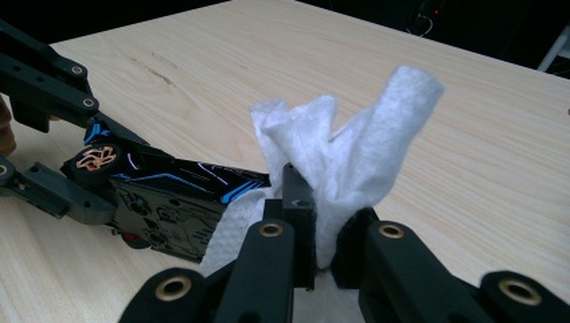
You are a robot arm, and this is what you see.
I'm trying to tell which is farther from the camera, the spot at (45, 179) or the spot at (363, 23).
The spot at (363, 23).
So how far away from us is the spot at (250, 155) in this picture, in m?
About 0.233 m.
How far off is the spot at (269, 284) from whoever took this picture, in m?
About 0.052 m.
